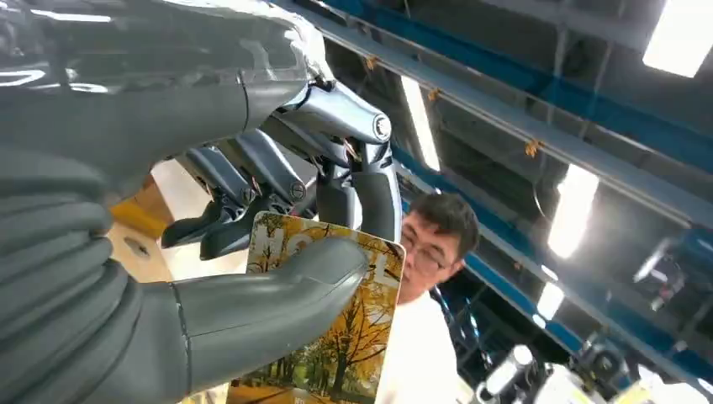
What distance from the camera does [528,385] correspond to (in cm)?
186.0
